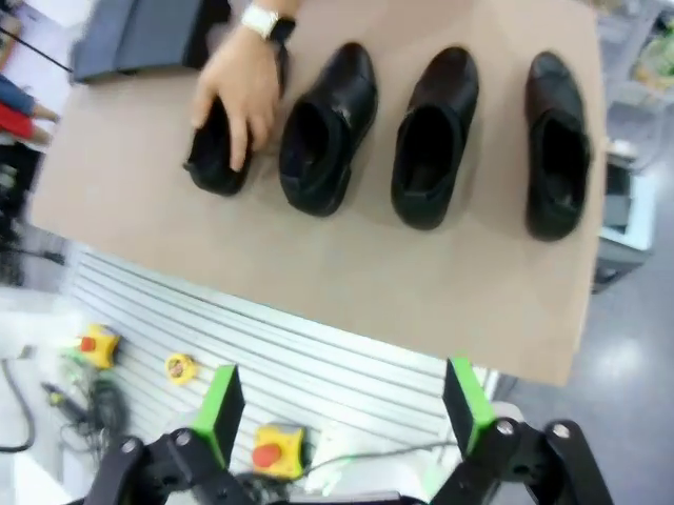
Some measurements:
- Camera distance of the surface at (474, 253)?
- 44.6 centimetres
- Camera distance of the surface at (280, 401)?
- 63.5 centimetres
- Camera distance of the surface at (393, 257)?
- 47.7 centimetres
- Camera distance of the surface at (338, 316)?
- 48.7 centimetres
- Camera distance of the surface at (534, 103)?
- 40.0 centimetres
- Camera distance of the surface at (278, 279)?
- 52.0 centimetres
